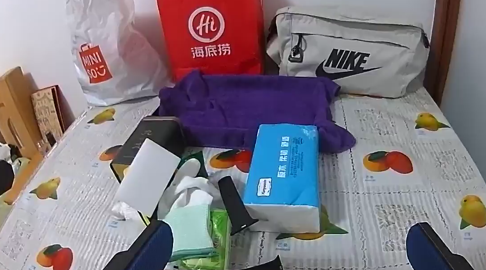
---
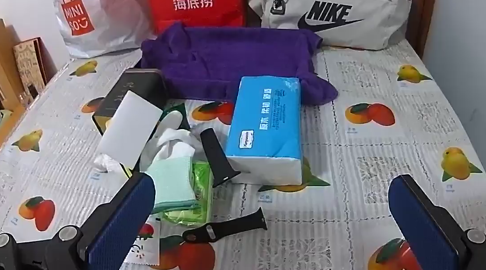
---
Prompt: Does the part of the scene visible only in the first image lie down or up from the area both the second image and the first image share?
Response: Up.

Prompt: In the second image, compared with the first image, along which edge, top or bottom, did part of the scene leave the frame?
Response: Top.

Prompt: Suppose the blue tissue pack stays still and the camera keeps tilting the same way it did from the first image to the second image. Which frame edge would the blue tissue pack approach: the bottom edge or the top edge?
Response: The top edge.

